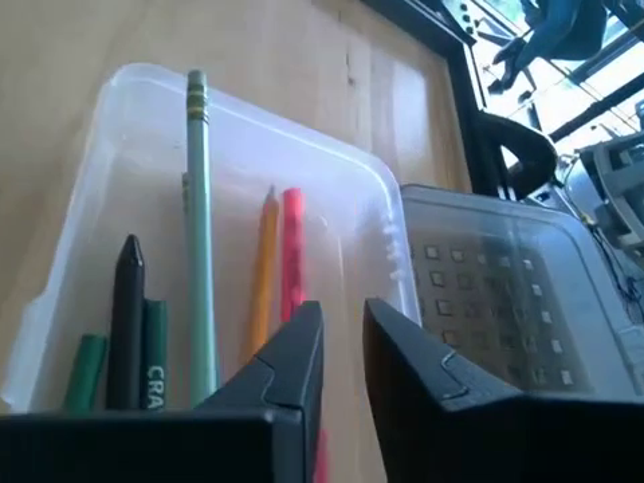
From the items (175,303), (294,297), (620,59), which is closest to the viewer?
(175,303)

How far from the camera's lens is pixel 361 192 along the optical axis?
0.219 meters

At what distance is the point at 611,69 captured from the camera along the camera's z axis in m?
2.739

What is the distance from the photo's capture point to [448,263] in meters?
0.245

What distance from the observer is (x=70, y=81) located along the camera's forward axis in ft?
0.585

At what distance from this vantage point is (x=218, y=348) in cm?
16.2

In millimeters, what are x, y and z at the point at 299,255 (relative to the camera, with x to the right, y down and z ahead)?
(-10, 6, 198)

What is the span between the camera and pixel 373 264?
8.04 inches

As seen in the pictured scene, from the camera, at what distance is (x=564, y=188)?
2.500m

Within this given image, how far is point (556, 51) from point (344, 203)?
294.1cm

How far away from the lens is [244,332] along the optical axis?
6.78 inches

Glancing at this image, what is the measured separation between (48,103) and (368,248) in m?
0.150

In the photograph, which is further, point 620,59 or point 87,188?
point 620,59

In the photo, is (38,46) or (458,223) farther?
(458,223)

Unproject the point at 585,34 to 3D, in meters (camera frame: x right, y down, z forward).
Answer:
(1.454, -1.147, 2.480)

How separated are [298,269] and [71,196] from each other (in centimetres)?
9.5

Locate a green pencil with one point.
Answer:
(196, 213)

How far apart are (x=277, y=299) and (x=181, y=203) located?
0.058 m
